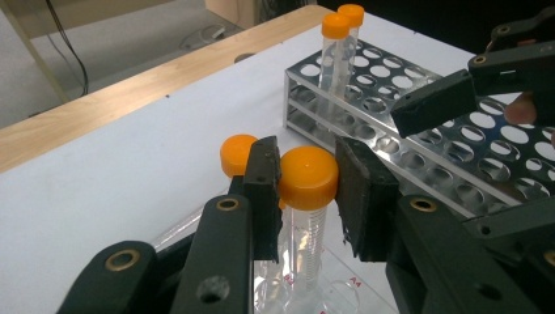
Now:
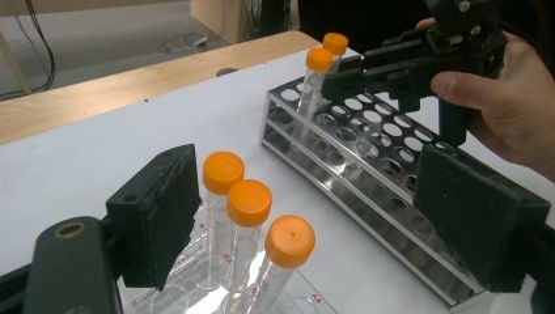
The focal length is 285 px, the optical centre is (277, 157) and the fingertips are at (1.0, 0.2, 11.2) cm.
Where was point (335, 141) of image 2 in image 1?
[364, 114]
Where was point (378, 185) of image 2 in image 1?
[416, 155]
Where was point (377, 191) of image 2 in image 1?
[415, 163]
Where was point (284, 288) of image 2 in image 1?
[321, 272]
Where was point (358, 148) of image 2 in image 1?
[388, 118]
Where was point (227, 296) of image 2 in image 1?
[264, 283]
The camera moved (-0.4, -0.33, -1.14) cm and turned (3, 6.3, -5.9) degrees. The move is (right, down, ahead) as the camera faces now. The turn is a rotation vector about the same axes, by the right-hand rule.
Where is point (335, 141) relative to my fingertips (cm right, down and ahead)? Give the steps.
In image 1: (364, 114)
Lens distortion: small
Without the rotation = (364, 114) rotated by (-3, -6.3, 5.9) degrees = (333, 137)
Shift in y = 137 − 141 = -4 px, too small to triangulate
Estimated depth ≈ 24.5 cm
Right of the camera = (x − centre x) × depth / focal length = (335 − 277) × 24.5 / 285 = 5.0 cm
Down from the camera = (y − centre y) × depth / focal length = (141 − 157) × 24.5 / 285 = -1.4 cm
Offset = (right, down, depth) − fingertips = (5.0, -1.4, 24.5) − (1.0, 0.2, 11.2) = (4.0, -1.6, 13.3) cm
Would the fingertips close on that exact spot? no
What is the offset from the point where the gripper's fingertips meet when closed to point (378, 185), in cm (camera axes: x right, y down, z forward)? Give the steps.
In image 1: (416, 155)
Lens distortion: small
Without the rotation = (416, 155) rotated by (-3, -6.3, 5.9) degrees = (378, 182)
Shift in y = 182 − 185 = -3 px, too small to triangulate
Estimated depth ≈ 25.3 cm
Right of the camera = (x − centre x) × depth / focal length = (378 − 277) × 25.3 / 285 = 9.0 cm
Down from the camera = (y − centre y) × depth / focal length = (185 − 157) × 25.3 / 285 = 2.5 cm
Offset = (right, down, depth) − fingertips = (9.0, 2.5, 25.3) − (1.0, 0.2, 11.2) = (8.0, 2.3, 14.1) cm
Would the fingertips close on that exact spot? no
